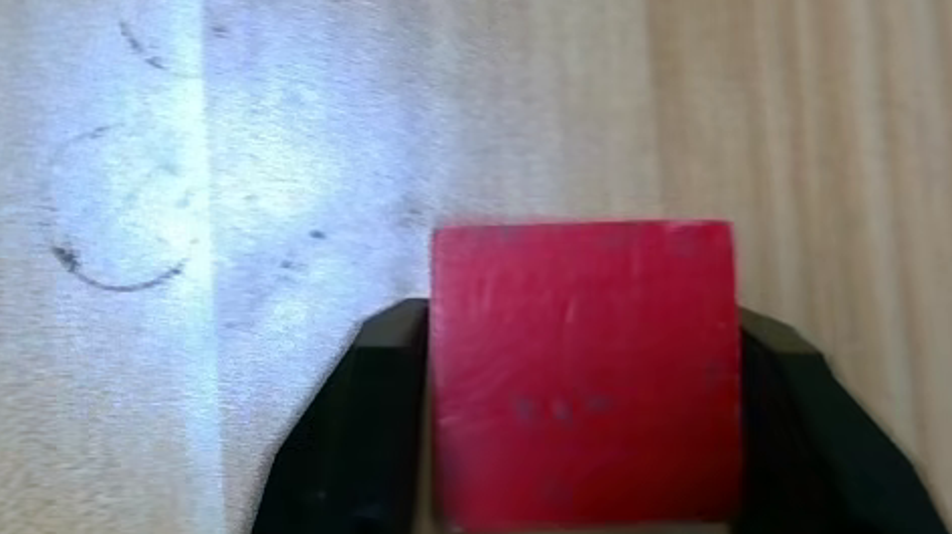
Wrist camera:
breadth of the red block: 0.041 metres
